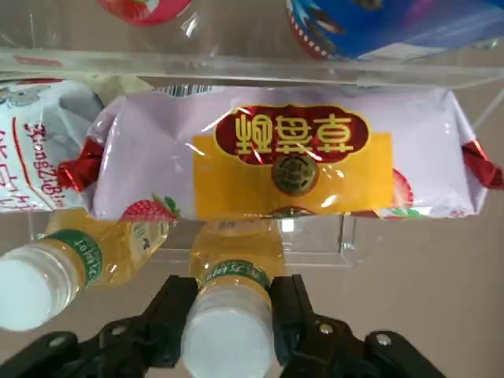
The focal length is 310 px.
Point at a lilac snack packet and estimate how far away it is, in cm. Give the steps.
Location: (283, 161)
Edge pixels: (81, 154), (481, 149)
Size in pixels = √((481 - 81)² + (154 - 149)²) = 400 px
Physical size ≈ 17.1 cm
Distance = focal length × physical size / size in pixels = 310 × 17.1 / 400 = 13.3 cm
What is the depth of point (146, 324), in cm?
10.3
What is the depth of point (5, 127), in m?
0.125
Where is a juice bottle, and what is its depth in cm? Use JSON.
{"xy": [232, 311], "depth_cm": 10.7}
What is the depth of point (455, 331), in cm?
33.5
